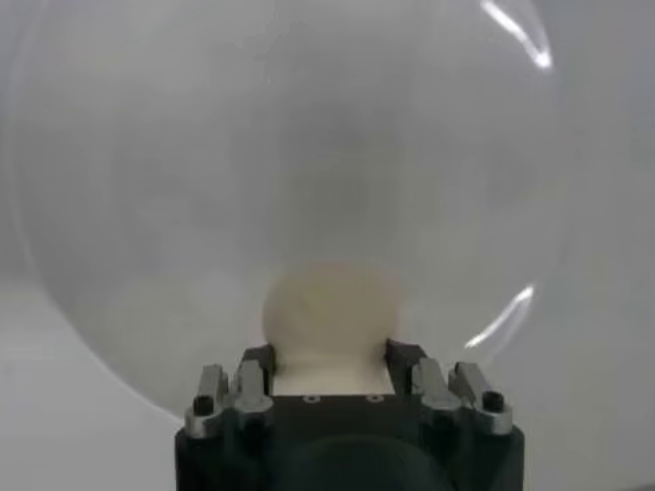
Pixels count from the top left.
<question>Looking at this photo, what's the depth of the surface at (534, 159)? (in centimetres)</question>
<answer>~28.6 centimetres</answer>
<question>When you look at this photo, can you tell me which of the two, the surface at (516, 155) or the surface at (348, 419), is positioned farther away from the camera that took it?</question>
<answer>the surface at (516, 155)</answer>
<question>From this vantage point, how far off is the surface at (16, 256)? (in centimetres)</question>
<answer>~22.8 centimetres</answer>
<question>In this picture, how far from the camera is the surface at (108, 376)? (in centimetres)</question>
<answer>~24.5 centimetres</answer>
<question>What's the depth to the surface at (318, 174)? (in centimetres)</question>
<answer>~26.2 centimetres</answer>
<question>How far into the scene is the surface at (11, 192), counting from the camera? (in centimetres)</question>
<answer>~22.4 centimetres</answer>
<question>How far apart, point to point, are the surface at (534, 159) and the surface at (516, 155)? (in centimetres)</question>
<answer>~1.2 centimetres</answer>
